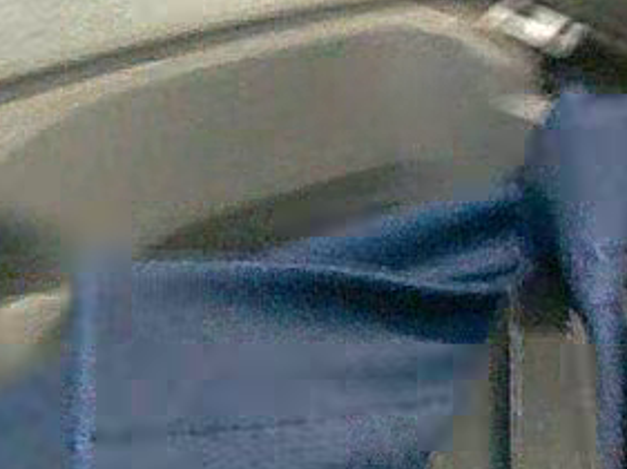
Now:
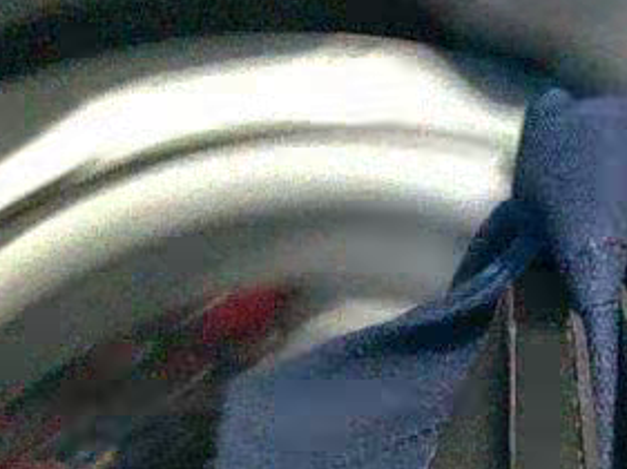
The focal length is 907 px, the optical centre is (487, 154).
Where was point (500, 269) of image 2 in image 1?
on the gripper
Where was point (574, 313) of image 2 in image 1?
on the gripper
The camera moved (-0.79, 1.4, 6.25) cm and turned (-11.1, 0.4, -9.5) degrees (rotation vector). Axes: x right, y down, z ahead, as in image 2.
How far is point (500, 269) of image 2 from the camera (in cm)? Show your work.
Same point in image 1: it moves with the camera, so can't triangulate
Estimated depth: about 10.8 cm
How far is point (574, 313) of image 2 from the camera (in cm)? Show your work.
Same point in image 1: it moves with the camera, so can't triangulate
Estimated depth: about 8.8 cm
